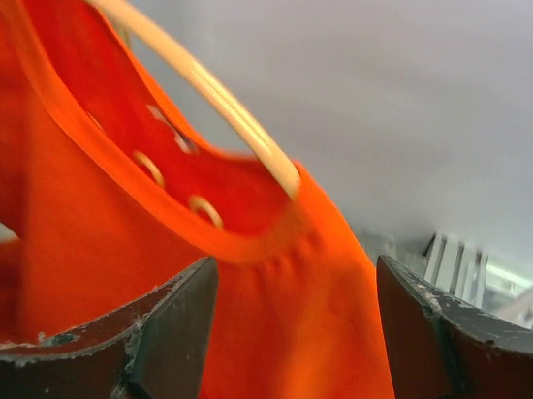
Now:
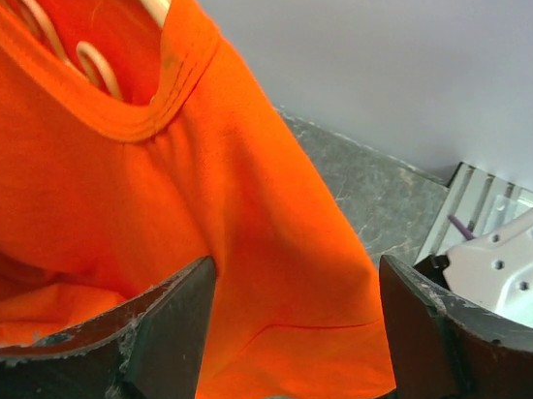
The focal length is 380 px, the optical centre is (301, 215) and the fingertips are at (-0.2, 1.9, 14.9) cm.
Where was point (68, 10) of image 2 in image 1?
[196, 179]
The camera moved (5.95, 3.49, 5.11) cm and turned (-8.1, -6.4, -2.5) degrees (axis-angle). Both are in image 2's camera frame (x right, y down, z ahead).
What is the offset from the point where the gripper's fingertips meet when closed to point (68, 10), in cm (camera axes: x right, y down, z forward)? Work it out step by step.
Same point in image 1: (196, 179)
Lens distortion: small
Without the rotation = (196, 179) rotated by (8.1, 6.4, 2.5) degrees = (241, 122)
Shift in x = 241 - 68 = 173 px
Pixels from centre = 241 - 301 = -60 px
Depth = (focal length * move right - pixels from centre * move ahead) / shift = (380 * 5.95 - (-60) * 5.11) / 173 = (2261 - (-306.6)) / 173 = 2567.6 / 173 = 14.8 cm
Right of the camera: about -9.2 cm
Down from the camera: about -8.1 cm
Offset = (right, down, depth) - fingertips = (-9.2, -8.1, 14.8) - (-0.2, 1.9, 14.9) = (-9.0, -10.0, -0.1) cm
Between the fingers? no
